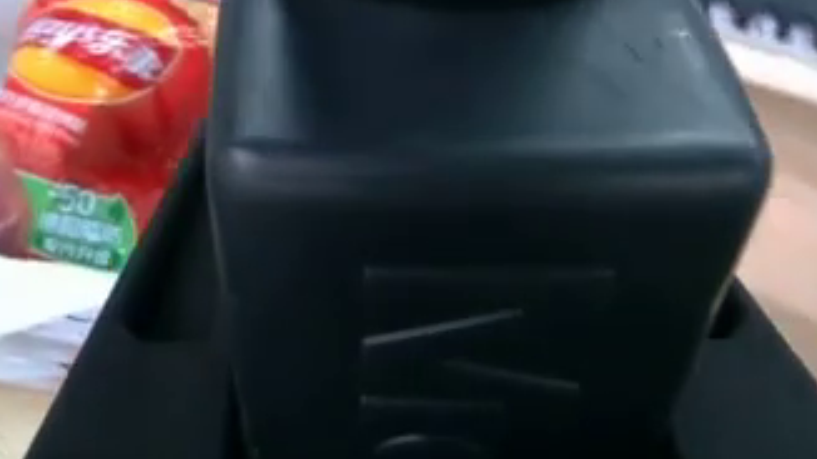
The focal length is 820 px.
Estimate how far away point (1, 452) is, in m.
0.285
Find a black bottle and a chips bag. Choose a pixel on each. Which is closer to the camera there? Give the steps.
Black bottle: at (489, 156), depth ≈ 5.4 cm
Chips bag: at (43, 189), depth ≈ 33.3 cm
Comparison: 5.4 < 33.3
Closer to the camera: black bottle
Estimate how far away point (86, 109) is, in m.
0.347
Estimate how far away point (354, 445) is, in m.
0.070
